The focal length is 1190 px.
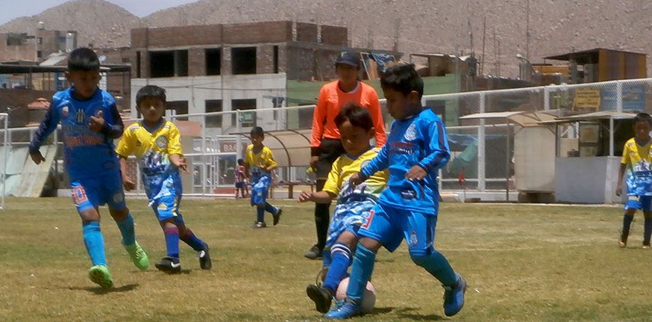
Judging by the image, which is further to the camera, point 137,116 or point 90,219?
point 137,116

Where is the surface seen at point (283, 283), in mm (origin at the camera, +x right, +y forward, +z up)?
(-345, 9579, -986)

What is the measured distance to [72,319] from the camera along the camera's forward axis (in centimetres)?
740

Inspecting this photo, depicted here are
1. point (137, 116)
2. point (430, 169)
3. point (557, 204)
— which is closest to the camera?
point (430, 169)

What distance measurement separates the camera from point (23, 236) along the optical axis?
16.9m

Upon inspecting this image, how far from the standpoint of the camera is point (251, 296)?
338 inches

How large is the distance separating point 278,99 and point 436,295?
53559mm

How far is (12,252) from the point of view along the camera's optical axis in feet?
43.7

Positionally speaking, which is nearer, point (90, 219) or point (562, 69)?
point (90, 219)

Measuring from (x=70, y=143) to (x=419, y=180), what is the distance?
11.2 ft

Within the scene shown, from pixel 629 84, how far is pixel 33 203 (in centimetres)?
1623

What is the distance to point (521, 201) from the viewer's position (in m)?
29.8

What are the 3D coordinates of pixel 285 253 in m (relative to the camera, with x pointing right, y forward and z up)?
(-0.44, 12.93, -1.01)

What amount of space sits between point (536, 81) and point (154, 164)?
57705 mm

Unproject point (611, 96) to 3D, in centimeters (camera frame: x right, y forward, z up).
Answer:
(675, 2793, 152)

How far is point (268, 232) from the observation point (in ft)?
57.8

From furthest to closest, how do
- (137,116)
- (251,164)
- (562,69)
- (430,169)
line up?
(562,69) > (137,116) > (251,164) > (430,169)

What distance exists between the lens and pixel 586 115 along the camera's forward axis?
2735cm

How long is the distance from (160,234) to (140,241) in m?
1.75

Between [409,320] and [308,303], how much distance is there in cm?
110

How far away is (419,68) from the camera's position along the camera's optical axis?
64629mm

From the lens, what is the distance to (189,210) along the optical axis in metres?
27.3
